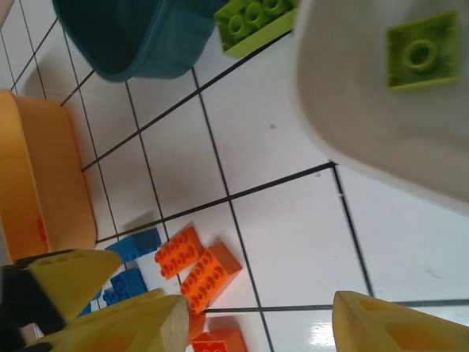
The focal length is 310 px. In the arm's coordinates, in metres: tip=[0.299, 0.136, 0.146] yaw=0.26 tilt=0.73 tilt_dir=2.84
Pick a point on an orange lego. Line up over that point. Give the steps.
Orange lego: at (219, 350)
Spot straight below the gripper: (384, 229)
Offset right in the image ~ -0.132 m
Offset up in the image ~ -0.120 m
Image right, in the arm's axes = (cos(yaw), sin(yaw)) = (cos(0.26), sin(0.26)) = (0.966, 0.257)
Image up, in the arm's axes = (-sin(yaw), cos(yaw)) = (-0.257, 0.966)
Move = offset right * image right + offset up * image up = -0.132 * (0.966, 0.257) + (-0.120) * (-0.257, 0.966) = (-0.097, -0.150) m
Target = tip + move = (0.299, 0.136) + (-0.097, -0.150) = (0.202, -0.014) m
Distance to move = sqrt((-0.097)**2 + (-0.150)**2) = 0.179 m
Lined up to begin with (within 0.02 m)? 0.179 >= 0.02, so no
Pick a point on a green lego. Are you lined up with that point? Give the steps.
Green lego: at (422, 47)
Spot straight below the gripper: (384, 229)
Offset right in the image ~ 0.023 m
Offset up in the image ~ 0.101 m
Image right, in the arm's axes = (cos(yaw), sin(yaw)) = (cos(0.26), sin(0.26)) = (0.966, 0.257)
Image up, in the arm's axes = (-sin(yaw), cos(yaw)) = (-0.257, 0.966)
Move = offset right * image right + offset up * image up = 0.023 * (0.966, 0.257) + 0.101 * (-0.257, 0.966) = (-0.004, 0.103) m
Target = tip + move = (0.299, 0.136) + (-0.004, 0.103) = (0.295, 0.239) m
Distance to move = sqrt((-0.004)**2 + 0.103**2) = 0.103 m
Lined up (within 0.02 m)? 0.103 >= 0.02, so no
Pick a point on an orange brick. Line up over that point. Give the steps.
Orange brick: at (182, 250)
Spot straight below the gripper: (384, 229)
Offset right in the image ~ -0.185 m
Offset up in the image ~ -0.040 m
Image right, in the arm's axes = (cos(yaw), sin(yaw)) = (cos(0.26), sin(0.26)) = (0.966, 0.257)
Image up, in the arm's axes = (-sin(yaw), cos(yaw)) = (-0.257, 0.966)
Move = offset right * image right + offset up * image up = -0.185 * (0.966, 0.257) + (-0.040) * (-0.257, 0.966) = (-0.168, -0.086) m
Target = tip + move = (0.299, 0.136) + (-0.168, -0.086) = (0.131, 0.050) m
Distance to move = sqrt((-0.168)**2 + (-0.086)**2) = 0.189 m
Lined up to begin with (within 0.02 m)? 0.189 >= 0.02, so no
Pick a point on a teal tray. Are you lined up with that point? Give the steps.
Teal tray: at (128, 39)
Spot straight below the gripper: (384, 229)
Offset right in the image ~ -0.241 m
Offset up in the image ~ 0.170 m
Image right, in the arm's axes = (cos(yaw), sin(yaw)) = (cos(0.26), sin(0.26)) = (0.966, 0.257)
Image up, in the arm's axes = (-sin(yaw), cos(yaw)) = (-0.257, 0.966)
Move = offset right * image right + offset up * image up = -0.241 * (0.966, 0.257) + 0.170 * (-0.257, 0.966) = (-0.276, 0.102) m
Target = tip + move = (0.299, 0.136) + (-0.276, 0.102) = (0.023, 0.238) m
Distance to move = sqrt((-0.276)**2 + 0.102**2) = 0.294 m
Lined up (within 0.02 m)? 0.294 >= 0.02, so no
